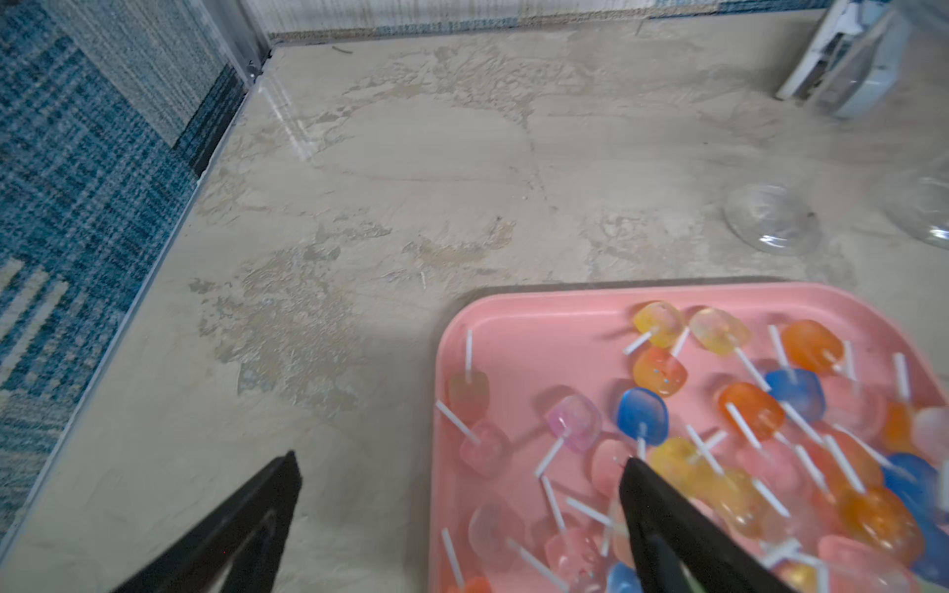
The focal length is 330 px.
Should the TCP slide left or right to align with the pink tray at (539, 329)? -> Right
Fingertips to the candies at (744, 410): how far? Measure in inches. -> 5.3 inches
How far in the gripper's pointing direction does the pink tray at (539, 329) lie beyond the fingertips? Measure in inches. -> 3.3 inches
